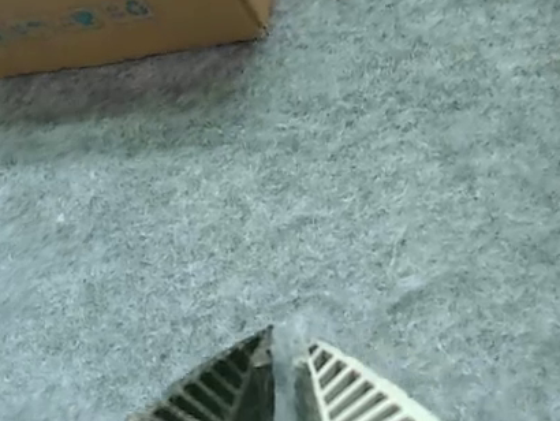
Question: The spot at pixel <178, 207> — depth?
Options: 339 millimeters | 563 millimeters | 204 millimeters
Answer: 204 millimeters

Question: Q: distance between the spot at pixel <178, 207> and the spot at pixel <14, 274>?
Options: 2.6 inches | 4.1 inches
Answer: 2.6 inches

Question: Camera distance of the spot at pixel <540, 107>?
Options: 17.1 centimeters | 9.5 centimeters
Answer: 17.1 centimeters

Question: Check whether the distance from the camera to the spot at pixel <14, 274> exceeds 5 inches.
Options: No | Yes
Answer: Yes

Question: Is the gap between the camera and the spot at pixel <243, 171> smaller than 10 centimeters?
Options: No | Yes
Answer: No

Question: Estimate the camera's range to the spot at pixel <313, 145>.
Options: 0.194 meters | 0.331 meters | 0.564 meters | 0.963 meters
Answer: 0.194 meters

